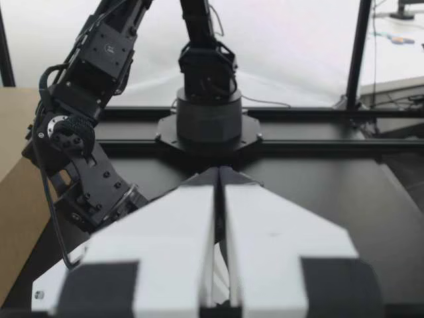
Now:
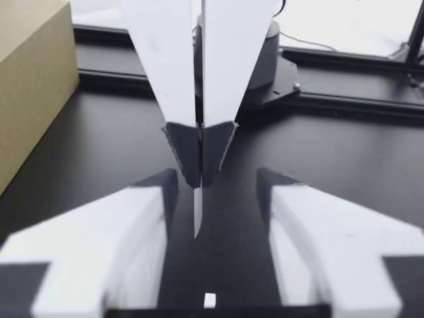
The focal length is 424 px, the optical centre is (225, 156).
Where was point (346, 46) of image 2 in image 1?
[299, 102]
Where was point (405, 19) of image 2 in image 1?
[342, 76]
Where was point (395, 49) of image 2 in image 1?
[337, 100]
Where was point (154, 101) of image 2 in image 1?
[148, 159]
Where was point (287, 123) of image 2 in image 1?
[256, 165]
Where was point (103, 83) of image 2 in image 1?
[106, 150]
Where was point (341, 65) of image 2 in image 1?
[296, 117]
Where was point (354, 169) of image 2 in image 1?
[310, 192]
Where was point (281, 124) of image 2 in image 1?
[251, 166]
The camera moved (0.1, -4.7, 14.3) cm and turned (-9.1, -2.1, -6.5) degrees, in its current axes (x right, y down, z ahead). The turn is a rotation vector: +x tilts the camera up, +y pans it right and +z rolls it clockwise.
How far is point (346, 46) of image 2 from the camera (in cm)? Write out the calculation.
Same point in image 1: (299, 102)
Lens distortion: small
With the camera's turn undone = (299, 102) rotated by (9.1, 2.1, 6.5) degrees = (328, 41)
Shift in x = 328 - 346 = -18 px
Pixels from centre = 328 - 225 = 103 px
Depth = (focal length * move right - pixels from centre * move ahead) / shift = (424 * 0.1 - 103 * 14.3) / (-18) = (42.4 - 1472.9) / (-18) = -1430.5 / (-18) = 79.5 cm
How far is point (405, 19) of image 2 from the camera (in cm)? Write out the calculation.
Same point in image 1: (342, 76)
Lens distortion: small
With the camera's turn undone = (342, 76) rotated by (9.1, 2.1, 6.5) degrees = (377, 18)
Shift in x = 377 - 405 = -28 px
Pixels from centre = 377 - 225 = 152 px
Depth = (focal length * move right - pixels from centre * move ahead) / shift = (424 * 0.1 - 152 * 14.3) / (-28) = (42.4 - 2173.6) / (-28) = -2131.2 / (-28) = 76.1 cm
